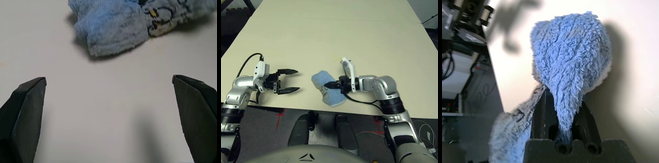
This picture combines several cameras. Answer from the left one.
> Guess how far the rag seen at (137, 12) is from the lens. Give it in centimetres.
20.8
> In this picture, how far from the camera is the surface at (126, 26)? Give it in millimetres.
206
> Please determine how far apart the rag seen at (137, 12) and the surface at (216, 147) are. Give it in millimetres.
153
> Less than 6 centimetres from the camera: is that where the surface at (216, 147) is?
No.
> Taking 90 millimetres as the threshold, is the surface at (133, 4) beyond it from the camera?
Yes.
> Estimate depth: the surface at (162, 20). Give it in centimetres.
22.3
